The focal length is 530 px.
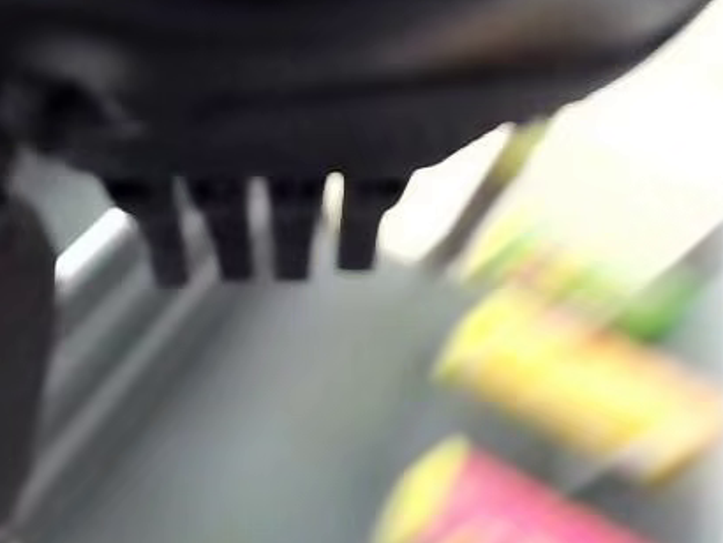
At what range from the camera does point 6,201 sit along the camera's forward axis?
63mm

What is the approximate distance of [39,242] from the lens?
0.071 m

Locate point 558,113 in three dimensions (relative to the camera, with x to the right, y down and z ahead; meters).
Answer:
(0.022, -0.018, 0.066)

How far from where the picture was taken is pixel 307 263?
0.119 meters

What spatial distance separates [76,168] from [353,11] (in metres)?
0.041

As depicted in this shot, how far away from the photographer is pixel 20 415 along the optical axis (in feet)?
0.255

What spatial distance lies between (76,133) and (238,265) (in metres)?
0.062

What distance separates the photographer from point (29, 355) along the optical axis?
0.245 feet

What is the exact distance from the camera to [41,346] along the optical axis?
0.254 feet

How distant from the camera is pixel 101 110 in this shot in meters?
0.056

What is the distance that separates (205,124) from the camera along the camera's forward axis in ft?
0.197

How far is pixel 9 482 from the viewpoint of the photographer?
0.266ft

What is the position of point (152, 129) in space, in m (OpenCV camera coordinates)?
(-0.024, -0.017, 0.060)

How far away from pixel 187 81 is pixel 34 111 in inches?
0.70

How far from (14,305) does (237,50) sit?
0.047 m

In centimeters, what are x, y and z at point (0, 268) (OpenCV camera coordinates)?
(-4.6, 0.0, 6.3)

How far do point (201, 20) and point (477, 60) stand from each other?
0.089ft
